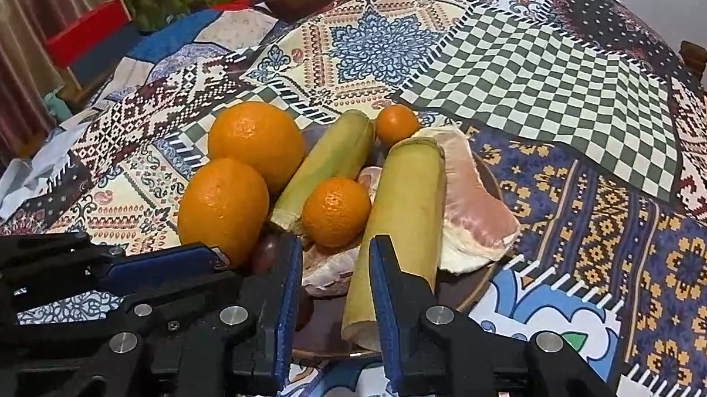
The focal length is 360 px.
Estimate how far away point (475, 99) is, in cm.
30.2
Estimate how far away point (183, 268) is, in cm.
15.6
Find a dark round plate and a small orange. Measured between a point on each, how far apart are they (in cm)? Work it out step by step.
Dark round plate: pixel (320, 340), depth: about 15.9 cm
Small orange: pixel (334, 216), depth: about 17.8 cm
Difference across the image: about 5.9 cm
Depth difference = 17.8 - 15.9 = 1.9 cm
Total distance = sqrt(difference across the image^2 + depth difference^2) = sqrt(5.9^2 + 1.9^2) = 6.2 cm
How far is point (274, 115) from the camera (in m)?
0.229
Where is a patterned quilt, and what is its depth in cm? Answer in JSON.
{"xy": [601, 142], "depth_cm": 22.5}
